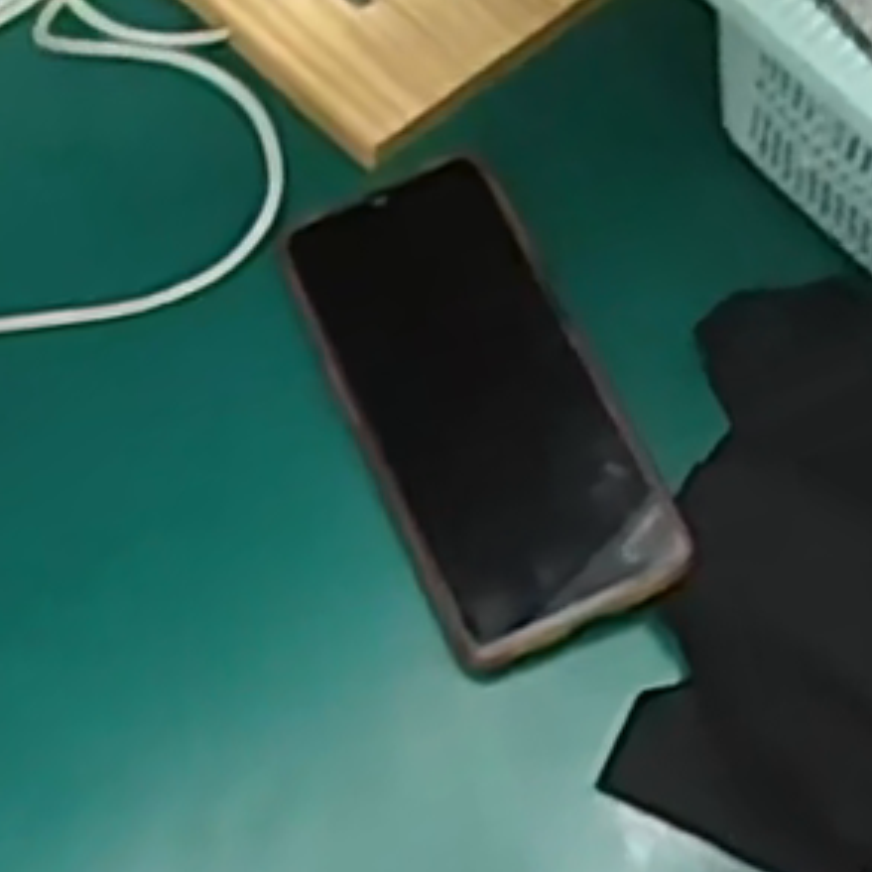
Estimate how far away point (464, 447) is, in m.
0.56
